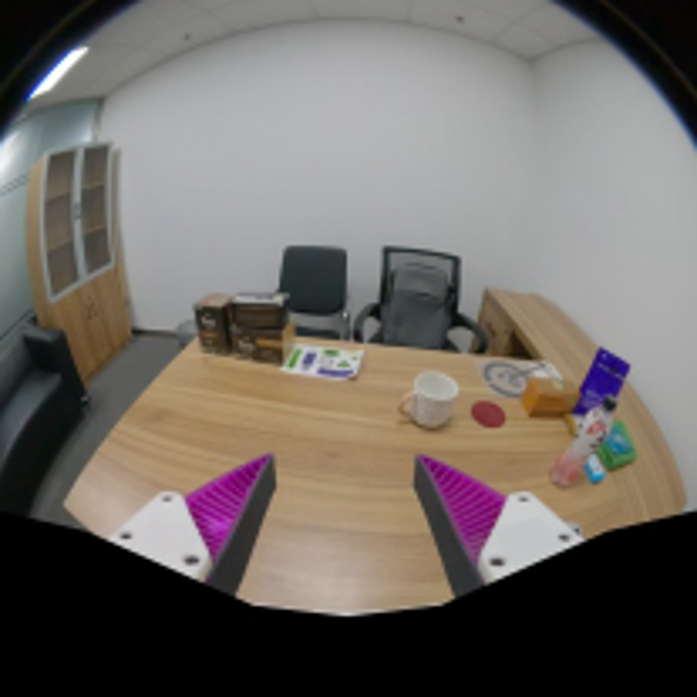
I need to know which is nearer the camera, the point at (348, 223) or the point at (587, 375). -> The point at (587, 375).
What's the depth of the point at (240, 176) in this frame? -> 156 cm.
From the camera, how far is the point at (321, 318)? -> 201 cm.
What's the range from the camera to the point at (543, 335)? -> 101 cm.
How far does the camera sit from the point at (173, 385)? -> 64 cm.
